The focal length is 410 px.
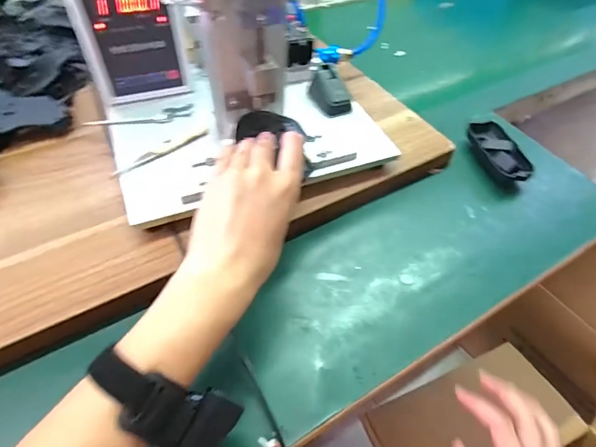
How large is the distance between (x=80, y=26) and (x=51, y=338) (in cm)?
32.4

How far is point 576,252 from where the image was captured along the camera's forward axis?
0.458 m

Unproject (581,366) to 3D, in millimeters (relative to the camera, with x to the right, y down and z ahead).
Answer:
(589, 297, 817)

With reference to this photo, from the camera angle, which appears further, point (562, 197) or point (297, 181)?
point (562, 197)

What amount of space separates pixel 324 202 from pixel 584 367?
0.736m

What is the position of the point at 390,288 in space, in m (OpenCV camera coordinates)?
(0.097, 0.068, 0.421)

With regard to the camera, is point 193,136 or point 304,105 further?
point 304,105

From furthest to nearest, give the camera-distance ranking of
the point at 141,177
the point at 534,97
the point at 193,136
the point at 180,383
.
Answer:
the point at 534,97
the point at 193,136
the point at 141,177
the point at 180,383

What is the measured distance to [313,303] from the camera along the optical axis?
0.402 meters

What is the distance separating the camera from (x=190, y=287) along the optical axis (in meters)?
0.289

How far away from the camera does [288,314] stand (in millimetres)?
391

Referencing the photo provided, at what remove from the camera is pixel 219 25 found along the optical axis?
14.46 inches

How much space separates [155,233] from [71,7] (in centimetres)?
25.5

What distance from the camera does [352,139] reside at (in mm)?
483

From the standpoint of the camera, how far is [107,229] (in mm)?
409

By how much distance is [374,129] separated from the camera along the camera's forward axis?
506 millimetres

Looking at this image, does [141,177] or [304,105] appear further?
[304,105]

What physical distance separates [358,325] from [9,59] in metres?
0.601

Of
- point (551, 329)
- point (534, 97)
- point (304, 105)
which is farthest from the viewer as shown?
point (551, 329)

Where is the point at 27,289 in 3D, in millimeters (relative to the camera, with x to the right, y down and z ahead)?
(-239, 58, 373)

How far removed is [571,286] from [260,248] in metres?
0.718

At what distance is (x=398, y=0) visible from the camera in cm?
107.8

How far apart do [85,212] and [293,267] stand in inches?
9.05
